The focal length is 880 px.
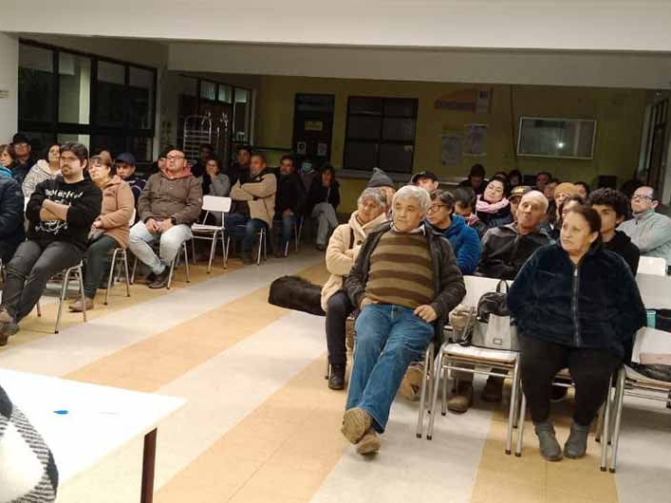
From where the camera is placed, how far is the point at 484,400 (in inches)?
198

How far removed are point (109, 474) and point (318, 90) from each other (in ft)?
44.2

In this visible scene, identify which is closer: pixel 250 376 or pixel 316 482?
pixel 316 482

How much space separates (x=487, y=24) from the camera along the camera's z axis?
25.8 ft

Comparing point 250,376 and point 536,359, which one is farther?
point 250,376

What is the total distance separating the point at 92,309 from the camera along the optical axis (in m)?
6.64

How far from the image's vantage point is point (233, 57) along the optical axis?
11.7 m

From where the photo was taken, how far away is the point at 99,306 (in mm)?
6811

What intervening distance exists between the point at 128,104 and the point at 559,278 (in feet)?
27.5

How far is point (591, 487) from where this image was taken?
387 centimetres

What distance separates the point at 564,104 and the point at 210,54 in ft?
21.7

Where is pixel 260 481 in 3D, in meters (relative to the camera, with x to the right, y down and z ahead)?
(-0.31, 0.95, 3.62)

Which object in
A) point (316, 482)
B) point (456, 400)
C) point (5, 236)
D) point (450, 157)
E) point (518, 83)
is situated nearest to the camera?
point (316, 482)

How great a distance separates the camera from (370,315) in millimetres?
4462

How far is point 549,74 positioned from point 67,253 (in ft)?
24.0

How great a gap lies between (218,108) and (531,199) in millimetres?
10097

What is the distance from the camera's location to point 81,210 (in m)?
5.82

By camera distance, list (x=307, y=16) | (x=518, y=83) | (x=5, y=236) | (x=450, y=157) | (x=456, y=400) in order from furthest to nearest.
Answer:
(x=450, y=157) → (x=518, y=83) → (x=307, y=16) → (x=5, y=236) → (x=456, y=400)

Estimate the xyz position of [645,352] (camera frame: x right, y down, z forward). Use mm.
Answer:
(1524, 498, 4444)

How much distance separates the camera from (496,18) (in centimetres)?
783

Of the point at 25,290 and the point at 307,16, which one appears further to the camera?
the point at 307,16

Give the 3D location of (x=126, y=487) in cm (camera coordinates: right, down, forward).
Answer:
(-82, 93, 340)

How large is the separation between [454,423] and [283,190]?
6574 millimetres
